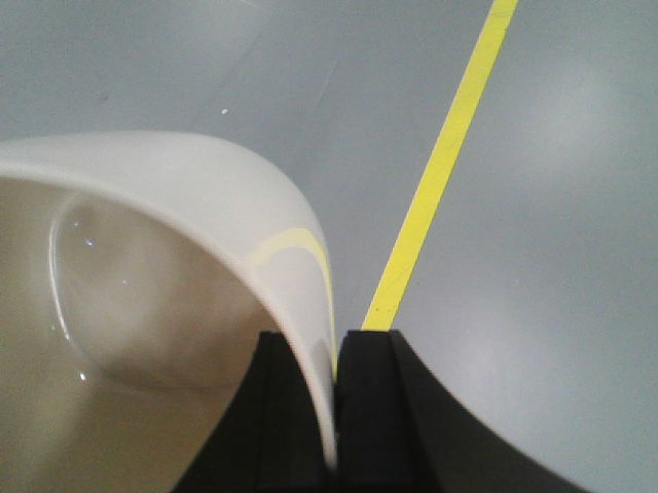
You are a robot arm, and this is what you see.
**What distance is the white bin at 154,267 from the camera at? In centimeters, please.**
It's about 17 centimeters away.

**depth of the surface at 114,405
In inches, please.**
Roughly 7 inches from the viewpoint.

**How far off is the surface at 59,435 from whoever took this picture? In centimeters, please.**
17 centimeters.

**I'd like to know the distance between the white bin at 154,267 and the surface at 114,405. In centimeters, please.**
Straight line: 6 centimeters.

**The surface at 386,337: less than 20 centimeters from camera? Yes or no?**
Yes

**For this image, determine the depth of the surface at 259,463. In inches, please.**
The surface at 259,463 sits about 3 inches away.

